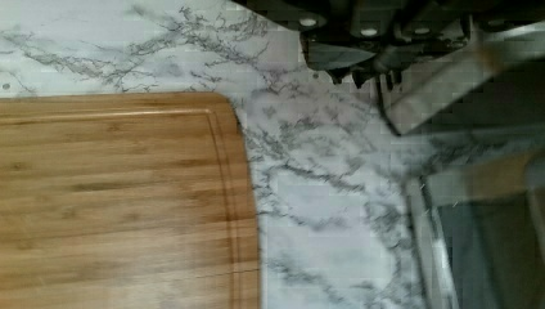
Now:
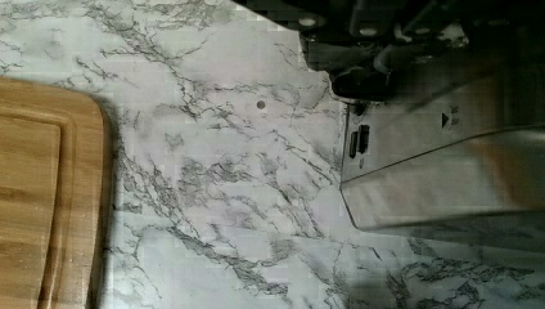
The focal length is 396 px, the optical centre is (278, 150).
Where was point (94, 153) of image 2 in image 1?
[233, 127]
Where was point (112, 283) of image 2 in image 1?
[259, 207]
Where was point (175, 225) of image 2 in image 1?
[286, 164]
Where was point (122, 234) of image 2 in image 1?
[256, 176]
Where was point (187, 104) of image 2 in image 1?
[270, 87]
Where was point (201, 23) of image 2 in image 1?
[262, 32]
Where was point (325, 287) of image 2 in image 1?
[387, 180]
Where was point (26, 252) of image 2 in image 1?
[210, 195]
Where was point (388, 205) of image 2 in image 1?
[425, 107]
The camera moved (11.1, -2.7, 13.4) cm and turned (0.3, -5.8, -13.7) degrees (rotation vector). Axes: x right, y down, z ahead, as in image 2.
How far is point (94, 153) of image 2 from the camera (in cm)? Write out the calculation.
In image 1: (233, 127)
Lens distortion: small
Corrected for the turn = (233, 127) rotated by (-0.3, 5.8, 13.7) degrees = (279, 124)
Disparity in x = 279 − 94 = 185 px
Pixels from centre = 279 − 278 = 1 px
Depth = (focal length × move right − pixels from centre × move ahead) / disparity = (396 × 11.1 − 1 × 13.4) / 185 = (4395.6 − 13.4) / 185 = 4382.2 / 185 = 23.7 cm
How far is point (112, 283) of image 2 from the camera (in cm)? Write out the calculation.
In image 1: (259, 207)
Lens distortion: small
Corrected for the turn = (259, 207) rotated by (-0.3, 5.8, 13.7) degrees = (286, 208)
Disparity in x = 286 − 112 = 174 px
Pixels from centre = 286 − 278 = 8 px
Depth = (focal length × move right − pixels from centre × move ahead) / disparity = (396 × 11.1 − 8 × 13.4) / 174 = (4395.6 − 107.2) / 174 = 4288.4 / 174 = 24.6 cm
